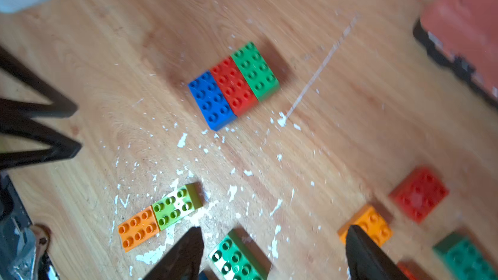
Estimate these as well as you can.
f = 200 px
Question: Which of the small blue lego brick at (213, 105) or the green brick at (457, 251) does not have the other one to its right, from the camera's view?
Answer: the green brick

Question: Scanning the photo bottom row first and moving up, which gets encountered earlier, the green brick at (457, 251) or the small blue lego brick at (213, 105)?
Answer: the green brick

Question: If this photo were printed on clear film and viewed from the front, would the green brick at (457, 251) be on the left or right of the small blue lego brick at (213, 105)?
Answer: right

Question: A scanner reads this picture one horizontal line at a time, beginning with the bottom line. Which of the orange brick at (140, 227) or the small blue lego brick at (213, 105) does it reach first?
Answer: the orange brick

